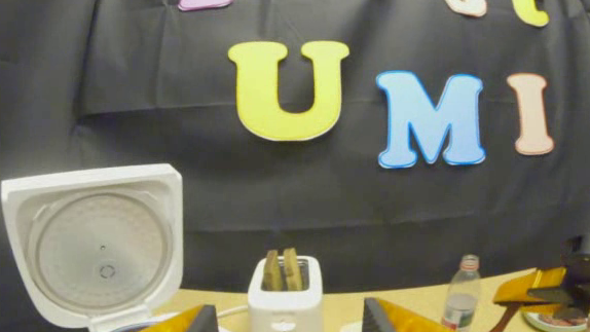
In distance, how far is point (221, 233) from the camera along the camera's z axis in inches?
37.38

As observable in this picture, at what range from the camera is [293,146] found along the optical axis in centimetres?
93.8

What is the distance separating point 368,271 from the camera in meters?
0.952

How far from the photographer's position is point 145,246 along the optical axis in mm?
447

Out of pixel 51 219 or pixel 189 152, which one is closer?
pixel 51 219

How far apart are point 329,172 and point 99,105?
771 millimetres

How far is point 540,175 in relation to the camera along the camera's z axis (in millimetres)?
921

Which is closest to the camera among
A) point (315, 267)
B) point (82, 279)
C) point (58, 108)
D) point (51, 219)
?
point (51, 219)

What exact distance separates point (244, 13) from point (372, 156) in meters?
0.637

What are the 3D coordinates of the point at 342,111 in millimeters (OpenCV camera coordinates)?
(139, -179, 932)

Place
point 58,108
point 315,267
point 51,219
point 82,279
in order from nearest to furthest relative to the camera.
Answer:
point 51,219, point 82,279, point 315,267, point 58,108

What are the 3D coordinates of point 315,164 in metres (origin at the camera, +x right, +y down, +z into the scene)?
(0.058, -0.003, 0.941)

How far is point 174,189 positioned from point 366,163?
2.036 feet

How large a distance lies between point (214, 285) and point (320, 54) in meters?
0.871

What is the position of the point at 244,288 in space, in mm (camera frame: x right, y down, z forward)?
(-158, 438, 960)

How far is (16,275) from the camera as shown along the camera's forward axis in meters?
0.618

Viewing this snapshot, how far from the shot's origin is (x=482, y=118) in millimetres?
921

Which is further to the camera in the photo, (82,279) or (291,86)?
(291,86)

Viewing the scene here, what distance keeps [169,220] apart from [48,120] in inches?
26.64

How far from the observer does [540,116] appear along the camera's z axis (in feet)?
2.963

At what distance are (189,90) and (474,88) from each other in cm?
89.2

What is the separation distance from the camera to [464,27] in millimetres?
910

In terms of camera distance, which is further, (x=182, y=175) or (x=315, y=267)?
(x=182, y=175)
